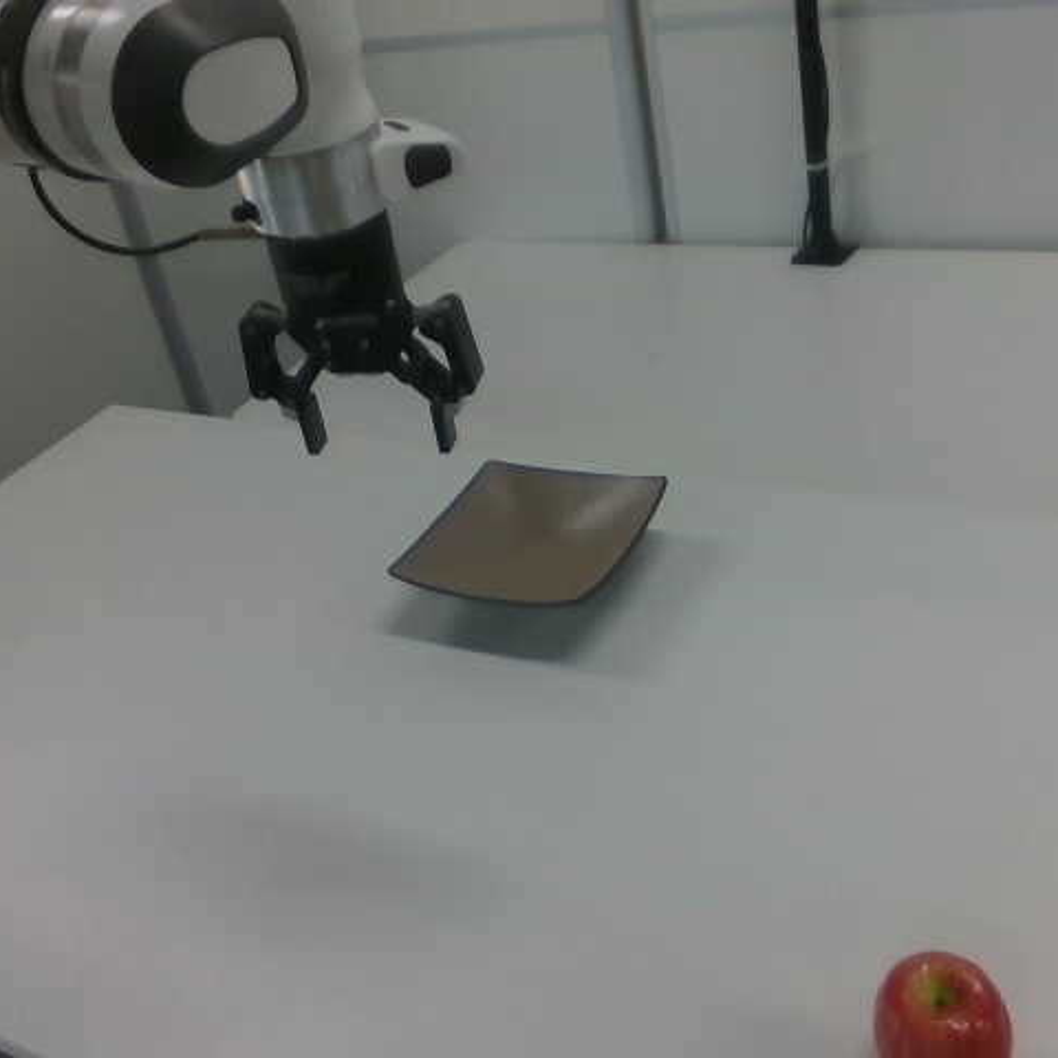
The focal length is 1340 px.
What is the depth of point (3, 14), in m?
0.692
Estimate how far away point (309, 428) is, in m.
0.887
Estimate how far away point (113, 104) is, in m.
0.639
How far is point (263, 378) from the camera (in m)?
0.867
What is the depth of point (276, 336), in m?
0.855
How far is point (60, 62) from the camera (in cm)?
65.7
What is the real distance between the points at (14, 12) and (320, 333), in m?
0.247
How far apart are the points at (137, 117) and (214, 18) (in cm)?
6.3
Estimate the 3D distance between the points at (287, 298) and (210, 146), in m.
0.155
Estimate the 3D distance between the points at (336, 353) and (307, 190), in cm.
12.6
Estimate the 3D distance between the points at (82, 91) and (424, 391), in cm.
27.8
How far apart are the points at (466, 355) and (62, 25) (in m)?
0.301
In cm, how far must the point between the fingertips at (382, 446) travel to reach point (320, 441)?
4.3
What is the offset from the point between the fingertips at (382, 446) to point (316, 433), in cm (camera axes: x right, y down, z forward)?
-4.4, -0.9, 0.1
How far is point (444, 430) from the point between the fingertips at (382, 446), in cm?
5.4
